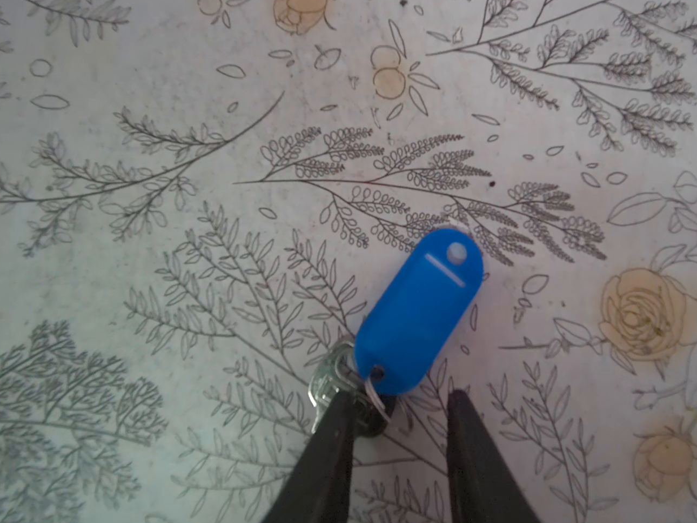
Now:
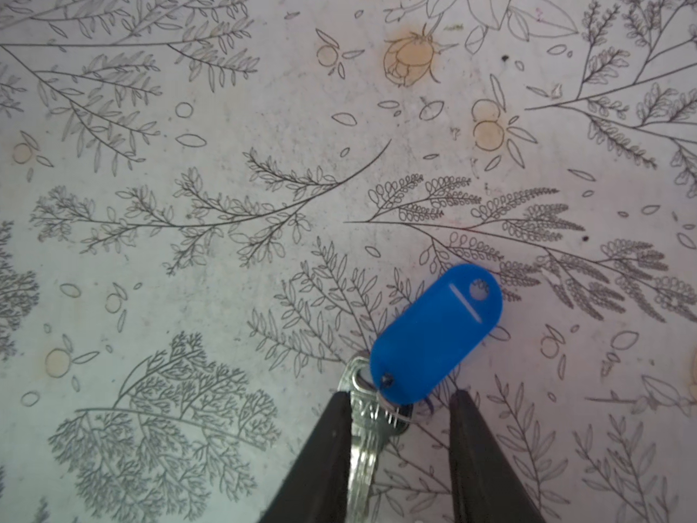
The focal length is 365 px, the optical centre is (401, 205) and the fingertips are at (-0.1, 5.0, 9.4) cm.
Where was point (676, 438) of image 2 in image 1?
[589, 378]
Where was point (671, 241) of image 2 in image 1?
[576, 181]
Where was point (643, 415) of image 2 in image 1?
[556, 358]
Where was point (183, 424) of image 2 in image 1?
[48, 428]
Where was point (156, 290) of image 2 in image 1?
[10, 276]
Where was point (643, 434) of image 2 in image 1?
[558, 377]
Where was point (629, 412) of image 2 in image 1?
[543, 357]
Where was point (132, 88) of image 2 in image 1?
out of view
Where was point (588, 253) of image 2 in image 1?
[495, 199]
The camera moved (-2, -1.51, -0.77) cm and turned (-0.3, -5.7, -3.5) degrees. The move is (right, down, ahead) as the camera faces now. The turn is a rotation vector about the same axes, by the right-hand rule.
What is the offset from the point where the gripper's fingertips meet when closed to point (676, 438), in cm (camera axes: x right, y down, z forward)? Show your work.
Match in image 1: (589, 378)
Lens distortion: small
Without the rotation = (589, 378) rotated by (0.3, 5.7, 3.5) degrees = (625, 398)
Disparity in x = 625 - 676 = -51 px
Pixels from centre = 625 - 401 = 224 px
Depth = (focal length · move right - pixels from centre · move ahead) / disparity = (365 · (-2) - 224 · (-0.77)) / (-51) = (-730 - (-172.48)) / (-51) = -557.52 / (-51) = 10.9 cm
Right of the camera ≈ 8.3 cm
Down from the camera ≈ 6.5 cm
From the fingertips = (right, down, depth) - fingertips = (8.3, 6.5, 10.9) - (-0.1, 5.0, 9.4) = (8.4, 1.5, 1.5) cm
Between the fingers? no
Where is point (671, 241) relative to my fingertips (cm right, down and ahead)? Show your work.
Match in image 1: (576, 181)
Lens distortion: small
Without the rotation = (576, 181) rotated by (0.3, 5.7, 3.5) degrees = (624, 190)
Disparity in y = 190 - 241 = -51 px
Pixels from centre = 190 - 205 = -15 px
Depth = (focal length · move down - pixels from centre · move ahead) / disparity = (365 · (-1.51) - (-15) · (-0.77)) / (-51) = (-551.15 - 11.55) / (-51) = -562.7 / (-51) = 11.0 cm
Right of the camera = (x - centre x) · depth / focal length = (671 - 401) · 11.0 / 365 = 8.1 cm
Down from the camera = (y - centre y) · depth / focal length = (241 - 205) · 11.0 / 365 = 1.1 cm
From the fingertips = (right, down, depth) - fingertips = (8.1, 1.1, 11.0) - (-0.1, 5.0, 9.4) = (8.2, -3.9, 1.6) cm
Between the fingers? no
